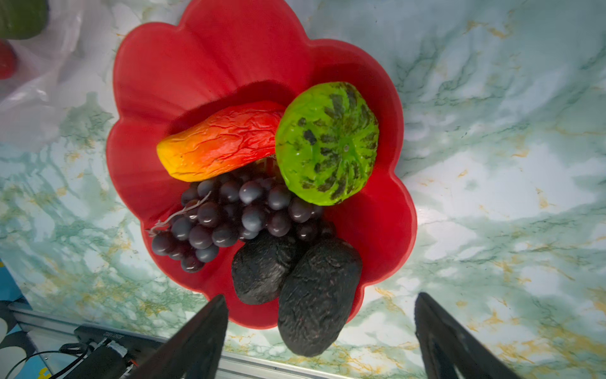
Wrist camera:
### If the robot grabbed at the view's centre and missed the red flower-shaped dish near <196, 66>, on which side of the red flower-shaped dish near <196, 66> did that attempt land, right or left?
Right.

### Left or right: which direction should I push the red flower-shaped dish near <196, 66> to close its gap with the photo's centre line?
Right.

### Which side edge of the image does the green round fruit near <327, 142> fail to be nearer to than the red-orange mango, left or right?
Left.

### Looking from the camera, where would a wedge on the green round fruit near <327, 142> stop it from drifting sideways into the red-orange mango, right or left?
Left.

